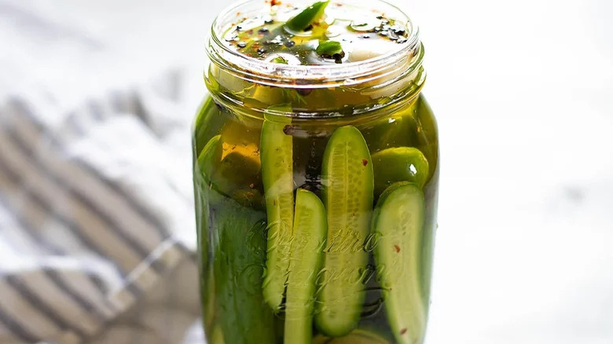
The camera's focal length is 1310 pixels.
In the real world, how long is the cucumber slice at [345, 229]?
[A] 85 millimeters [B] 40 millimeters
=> [A] 85 millimeters
